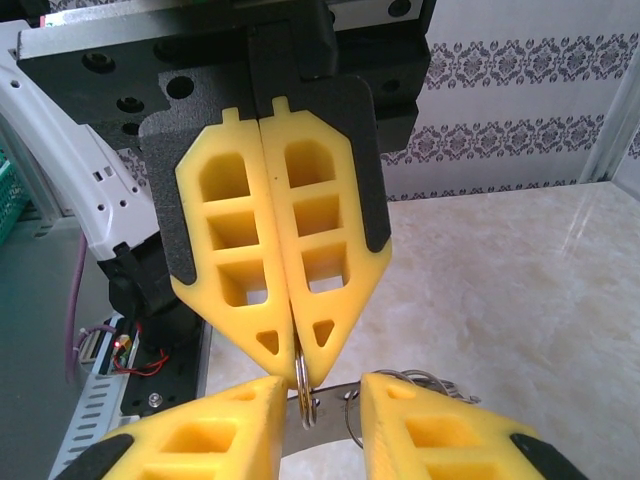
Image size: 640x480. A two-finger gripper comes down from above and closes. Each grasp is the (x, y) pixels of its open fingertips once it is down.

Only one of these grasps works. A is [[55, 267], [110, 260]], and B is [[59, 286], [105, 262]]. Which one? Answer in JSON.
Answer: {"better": "B", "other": "misses"}

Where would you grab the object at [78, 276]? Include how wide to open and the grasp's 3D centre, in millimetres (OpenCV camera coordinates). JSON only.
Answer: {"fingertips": [[43, 287], [99, 281]], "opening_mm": 59, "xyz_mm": [-269, 44, 422]}

